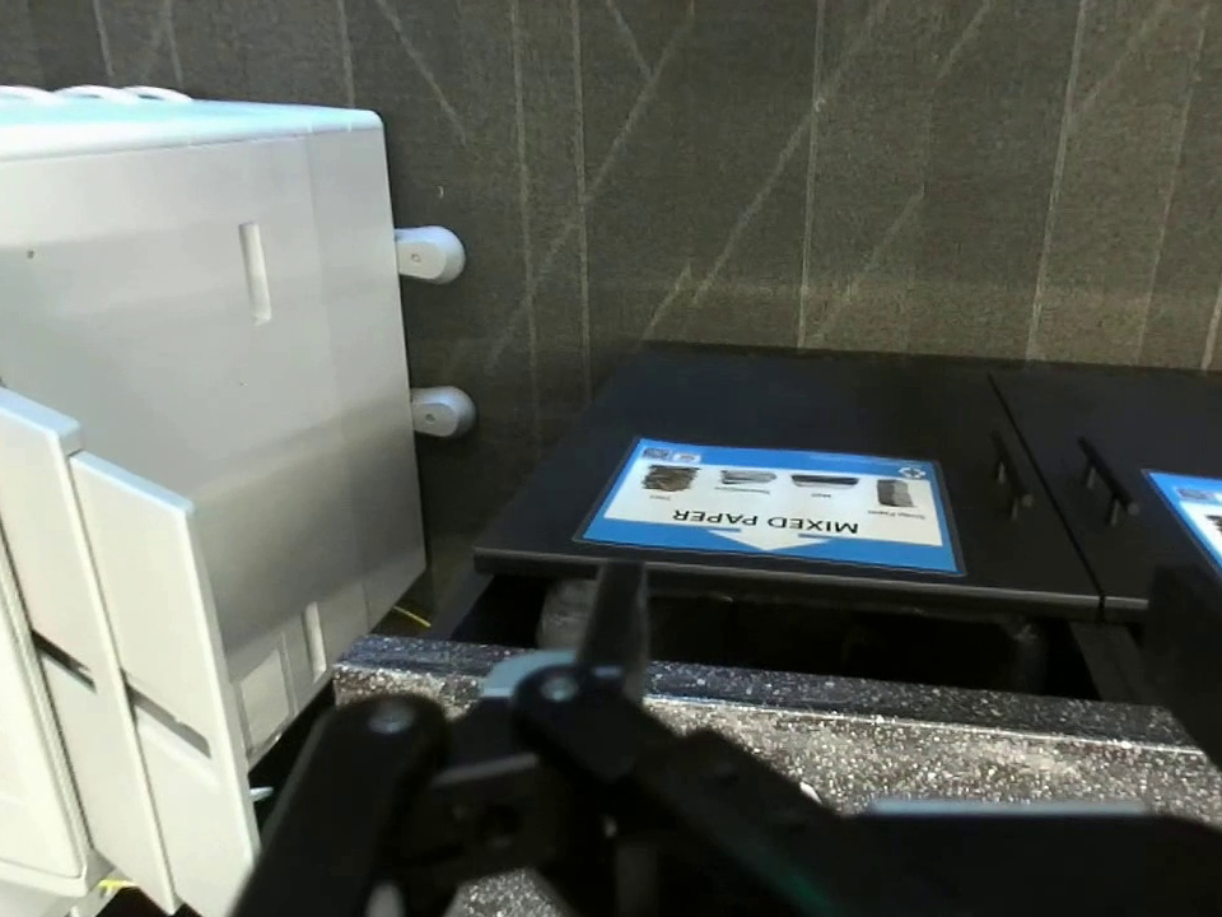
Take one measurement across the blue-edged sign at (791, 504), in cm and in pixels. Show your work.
Physical size ≈ 28.1 cm
Edges: (610, 489), (946, 517)
Size in the image = √((946 − 610)² + (517 − 489)²) = 337 px
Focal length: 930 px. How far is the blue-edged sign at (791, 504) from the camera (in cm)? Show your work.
Distance from the camera = focal length × physical size / size in the image = 930 × 28.1 / 337 = 77.5 cm
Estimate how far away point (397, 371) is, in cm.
131.3
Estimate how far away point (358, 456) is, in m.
1.216
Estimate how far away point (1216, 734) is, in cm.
13.8
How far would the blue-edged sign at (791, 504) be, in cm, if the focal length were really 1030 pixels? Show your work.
Distance from the camera = focal length × physical size / size in the image = 1030 × 28.1 / 337 = 85.9 cm
